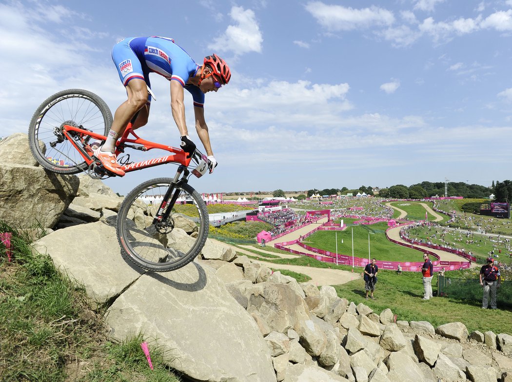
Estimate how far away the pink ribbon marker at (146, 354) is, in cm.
374.0
